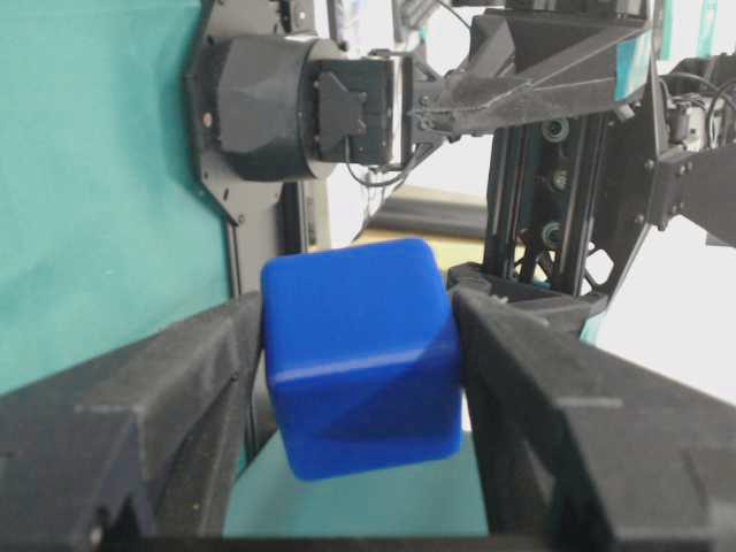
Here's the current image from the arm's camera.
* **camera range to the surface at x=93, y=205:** 20 in
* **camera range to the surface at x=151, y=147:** 22 in
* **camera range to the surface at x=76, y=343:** 20 in
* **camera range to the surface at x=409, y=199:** 94 in
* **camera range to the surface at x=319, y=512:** 28 in
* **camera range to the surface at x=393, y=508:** 29 in
